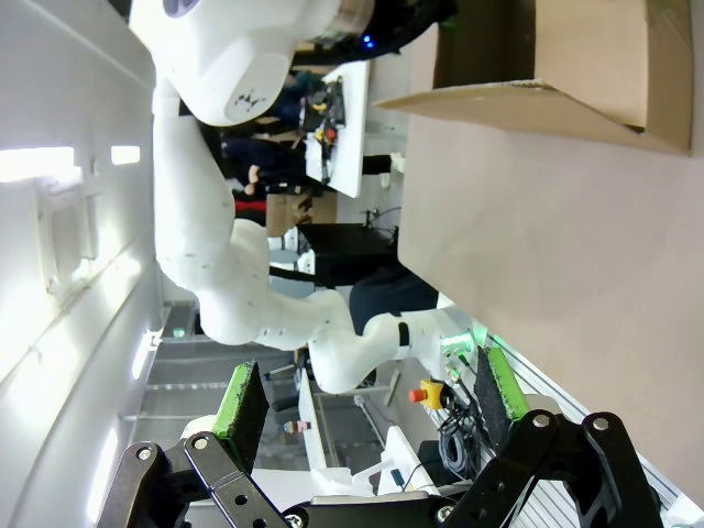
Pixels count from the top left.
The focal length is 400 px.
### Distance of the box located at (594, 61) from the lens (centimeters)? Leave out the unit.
29.3

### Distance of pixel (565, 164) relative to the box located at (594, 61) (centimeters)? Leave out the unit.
19.7

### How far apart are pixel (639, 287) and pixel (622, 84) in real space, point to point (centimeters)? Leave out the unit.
22.4

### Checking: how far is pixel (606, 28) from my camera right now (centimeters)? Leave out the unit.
26.5

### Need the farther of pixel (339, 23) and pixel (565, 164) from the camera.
pixel (565, 164)

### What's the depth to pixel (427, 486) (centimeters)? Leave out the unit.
92.9

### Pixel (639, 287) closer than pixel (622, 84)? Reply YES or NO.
NO

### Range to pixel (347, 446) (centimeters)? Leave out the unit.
361.0

